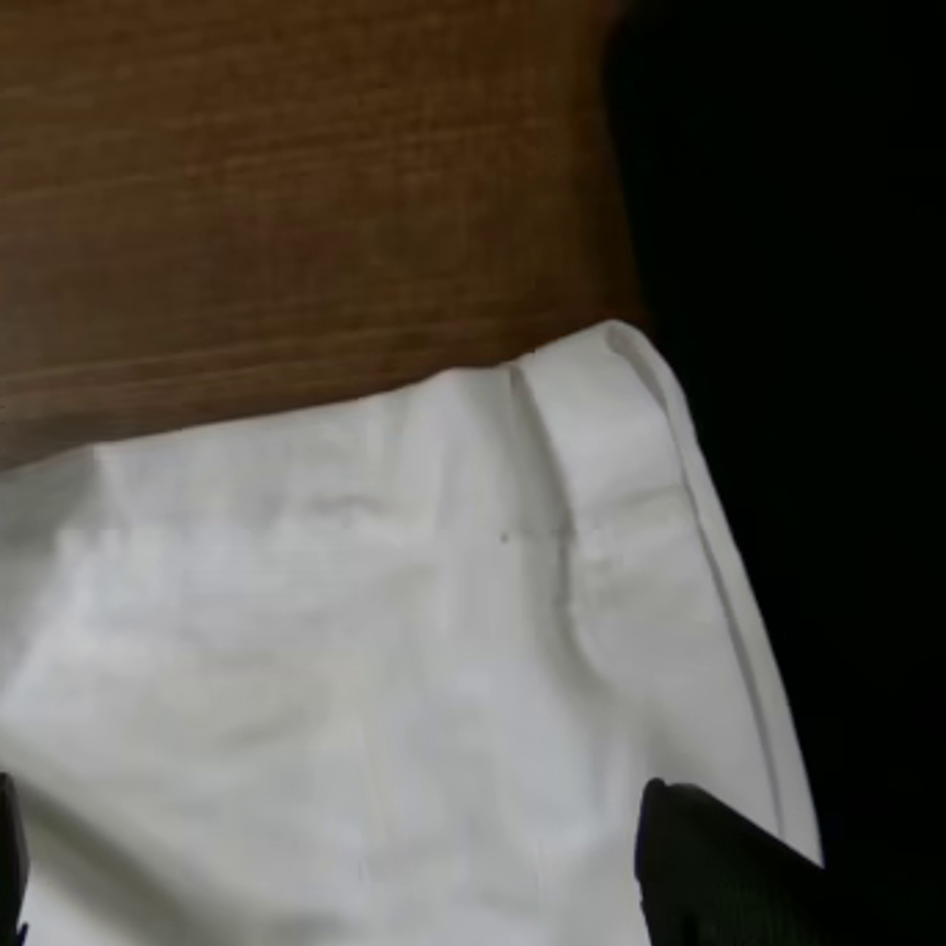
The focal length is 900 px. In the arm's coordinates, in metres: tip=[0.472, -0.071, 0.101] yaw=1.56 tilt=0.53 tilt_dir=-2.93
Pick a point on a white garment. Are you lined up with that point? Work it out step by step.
White garment: pixel (332, 643)
Spot straight below the gripper: (412, 695)
Error right in the picture ≈ -0.018 m
Error up in the picture ≈ 0.011 m
Picture right, in the arm's axes = (cos(yaw), sin(yaw)) = (cos(1.56), sin(1.56)) = (0.011, 1.000)
Picture up, in the arm's axes = (-sin(yaw), cos(yaw)) = (-1.000, 0.011)
Move = error right · picture right + error up · picture up = -0.018 · (0.011, 1.000) + 0.011 · (-1.000, 0.011) = (-0.011, -0.018) m
Target = tip + move = (0.472, -0.071) + (-0.011, -0.018) = (0.461, -0.089) m
Length of the move = √((-0.011)² + (-0.018)²) = 0.021 m
Lined up (within 0.02 m)? 0.021 ≥ 0.02, so no
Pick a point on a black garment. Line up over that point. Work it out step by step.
Black garment: pixel (919, 169)
Spot straight below the gripper: (412, 695)
Error right in the picture ≈ 0.103 m
Error up in the picture ≈ 0.107 m
Picture right, in the arm's axes = (cos(yaw), sin(yaw)) = (cos(1.56), sin(1.56)) = (0.011, 1.000)
Picture up, in the arm's axes = (-sin(yaw), cos(yaw)) = (-1.000, 0.011)
Move = error right · picture right + error up · picture up = 0.103 · (0.011, 1.000) + 0.107 · (-1.000, 0.011) = (-0.106, 0.104) m
Target = tip + move = (0.472, -0.071) + (-0.106, 0.104) = (0.366, 0.033) m
Length of the move = √((-0.106)² + 0.104²) = 0.148 m
Lined up to begin with (within 0.02 m)? 0.148 ≥ 0.02, so no
